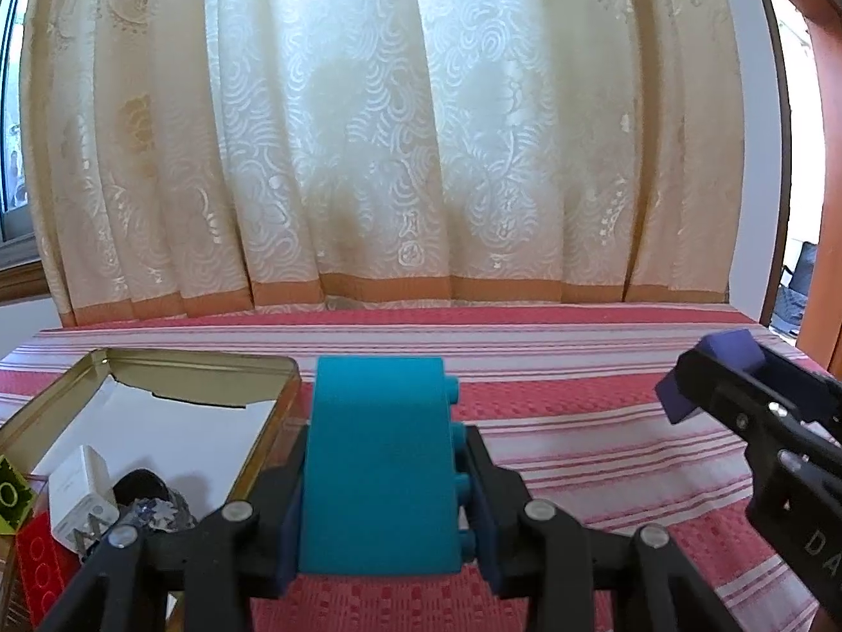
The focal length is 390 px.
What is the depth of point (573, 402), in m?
0.292
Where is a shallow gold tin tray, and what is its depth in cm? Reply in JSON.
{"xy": [176, 378], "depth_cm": 27.6}
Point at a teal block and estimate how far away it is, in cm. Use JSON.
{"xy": [380, 470], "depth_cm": 9.4}
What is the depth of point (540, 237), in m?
0.449
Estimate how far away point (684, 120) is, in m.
0.357
